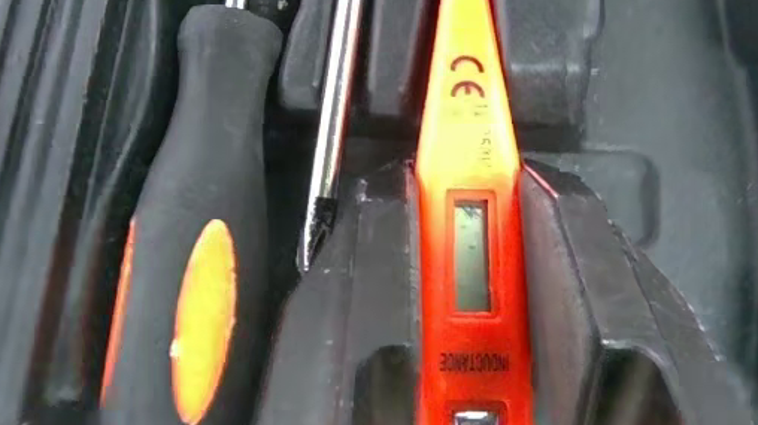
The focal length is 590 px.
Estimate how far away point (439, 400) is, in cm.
8.1
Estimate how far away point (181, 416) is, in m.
0.088
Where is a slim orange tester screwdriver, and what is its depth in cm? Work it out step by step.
Position in the image: (470, 239)
Endpoints: (417, 178), (518, 178)
Span in pixels = 518 - 417 = 101 px
Actual span ≈ 1.6 cm
Depth = focal length * actual span / span in pixels = 590 * 1.6 / 101 = 9.3 cm
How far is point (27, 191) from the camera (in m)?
0.096
